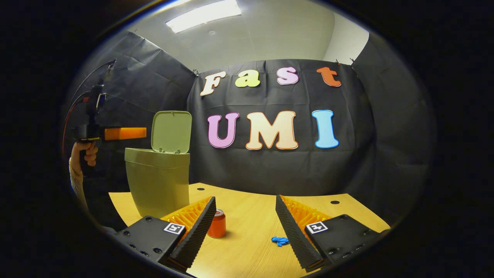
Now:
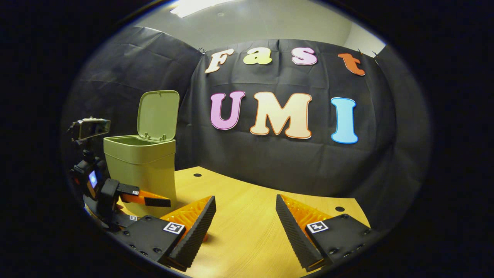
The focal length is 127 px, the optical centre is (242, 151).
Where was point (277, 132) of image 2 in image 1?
[269, 145]
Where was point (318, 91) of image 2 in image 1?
[300, 107]
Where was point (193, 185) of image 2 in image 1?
[197, 196]
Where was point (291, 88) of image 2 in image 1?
[278, 107]
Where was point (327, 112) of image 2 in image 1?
[309, 124]
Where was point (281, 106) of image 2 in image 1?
[271, 123]
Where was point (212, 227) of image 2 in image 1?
[228, 226]
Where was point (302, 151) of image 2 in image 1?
[292, 159]
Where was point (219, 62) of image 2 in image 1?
[213, 85]
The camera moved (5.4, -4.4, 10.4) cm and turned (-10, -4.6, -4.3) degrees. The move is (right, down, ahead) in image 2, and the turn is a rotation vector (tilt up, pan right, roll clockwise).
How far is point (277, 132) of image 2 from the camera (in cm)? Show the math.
In image 1: (269, 145)
Lens distortion: small
With the camera's turn undone = (269, 145) rotated by (10, 4.6, 4.3) degrees = (282, 125)
Parallax in y = 125 - 132 = -7 px, too small to triangulate
Depth by eye: about 68.6 cm
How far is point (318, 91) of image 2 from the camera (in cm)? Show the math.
In image 1: (300, 107)
Lens distortion: too large to triangulate
Depth by eye: about 54.9 cm
